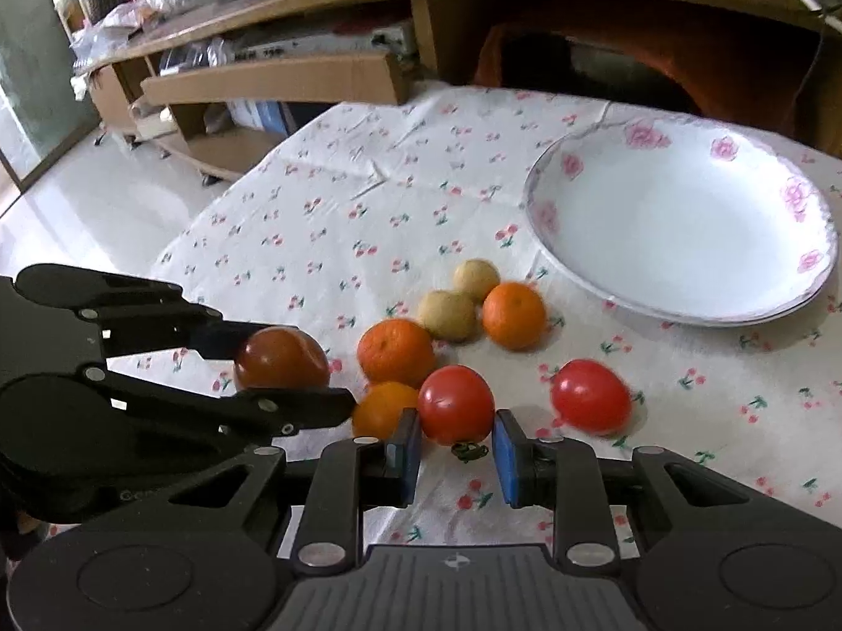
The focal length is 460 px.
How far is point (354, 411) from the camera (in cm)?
18.6
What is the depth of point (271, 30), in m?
0.543
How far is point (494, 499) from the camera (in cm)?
17.6
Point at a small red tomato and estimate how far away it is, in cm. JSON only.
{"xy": [591, 399], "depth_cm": 17.3}
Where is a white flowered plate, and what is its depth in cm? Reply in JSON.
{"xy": [680, 220], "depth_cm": 25.0}
